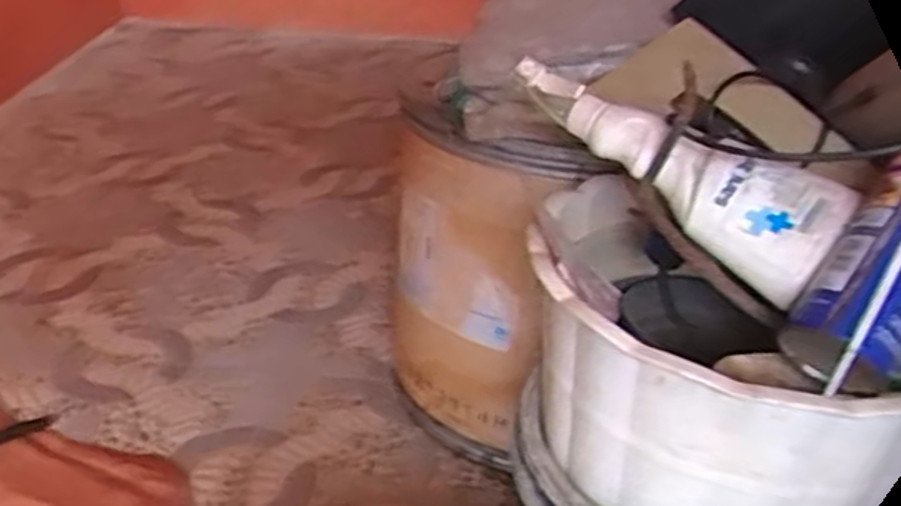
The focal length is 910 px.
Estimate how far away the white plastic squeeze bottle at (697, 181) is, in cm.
63.7
